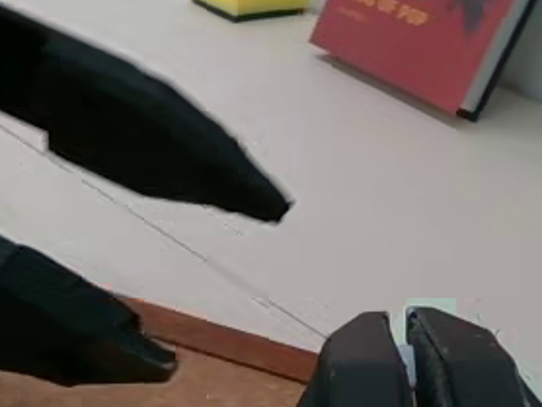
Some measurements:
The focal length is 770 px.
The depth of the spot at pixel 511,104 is 65 cm.
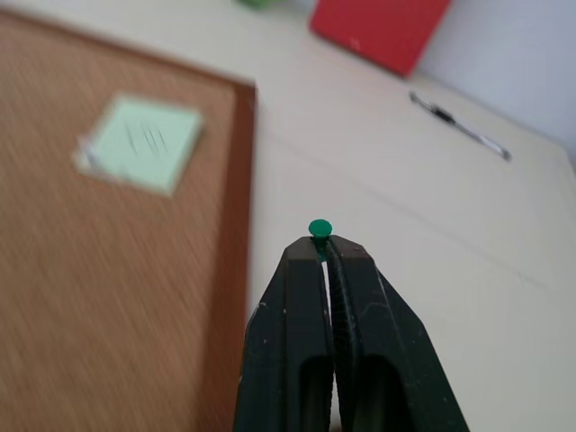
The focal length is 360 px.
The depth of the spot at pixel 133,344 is 14 cm.
